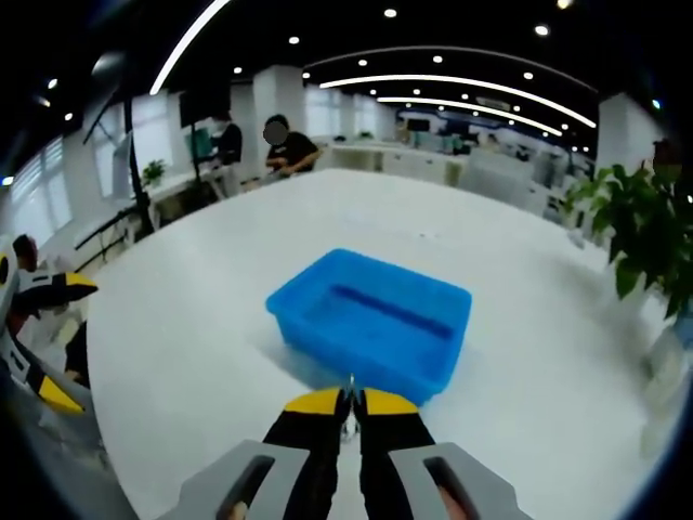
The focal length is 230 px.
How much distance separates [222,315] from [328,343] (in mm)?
169

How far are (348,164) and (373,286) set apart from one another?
3397mm

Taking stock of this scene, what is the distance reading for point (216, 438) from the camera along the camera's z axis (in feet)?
0.443

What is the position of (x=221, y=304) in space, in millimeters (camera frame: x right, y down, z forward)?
(-173, 40, 275)

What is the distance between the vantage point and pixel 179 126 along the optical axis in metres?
2.394

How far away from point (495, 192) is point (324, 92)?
4.908 metres

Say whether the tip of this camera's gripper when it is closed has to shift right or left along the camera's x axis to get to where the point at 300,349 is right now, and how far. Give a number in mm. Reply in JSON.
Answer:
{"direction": "left", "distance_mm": 53}

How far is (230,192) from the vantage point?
202.9 centimetres

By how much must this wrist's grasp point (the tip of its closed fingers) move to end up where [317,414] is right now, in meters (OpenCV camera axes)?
(-0.016, -0.009, -0.050)

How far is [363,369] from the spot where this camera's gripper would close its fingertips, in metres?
0.046

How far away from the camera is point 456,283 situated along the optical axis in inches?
12.41

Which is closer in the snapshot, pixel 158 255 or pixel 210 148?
pixel 158 255

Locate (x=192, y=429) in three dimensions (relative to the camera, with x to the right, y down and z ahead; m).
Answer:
(-0.143, 0.140, 0.135)

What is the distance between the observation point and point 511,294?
0.955ft

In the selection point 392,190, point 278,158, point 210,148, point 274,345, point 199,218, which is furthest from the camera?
point 278,158

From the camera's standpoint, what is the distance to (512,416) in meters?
0.145

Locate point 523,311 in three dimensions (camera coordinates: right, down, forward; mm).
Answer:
(251, 52, 259)

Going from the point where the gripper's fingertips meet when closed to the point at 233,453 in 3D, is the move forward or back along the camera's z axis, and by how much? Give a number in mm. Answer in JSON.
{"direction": "back", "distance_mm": 79}

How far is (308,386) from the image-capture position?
0.189m

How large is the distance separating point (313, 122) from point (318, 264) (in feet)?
17.393

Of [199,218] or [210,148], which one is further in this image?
[210,148]

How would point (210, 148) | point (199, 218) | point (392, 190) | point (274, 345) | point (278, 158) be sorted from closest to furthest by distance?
1. point (274, 345)
2. point (199, 218)
3. point (392, 190)
4. point (210, 148)
5. point (278, 158)

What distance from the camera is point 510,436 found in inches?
5.07

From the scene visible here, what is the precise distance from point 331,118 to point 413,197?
5.170m

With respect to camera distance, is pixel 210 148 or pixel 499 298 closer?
pixel 499 298

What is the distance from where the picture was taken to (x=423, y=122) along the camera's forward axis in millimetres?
3838

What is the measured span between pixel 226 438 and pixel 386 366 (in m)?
0.150
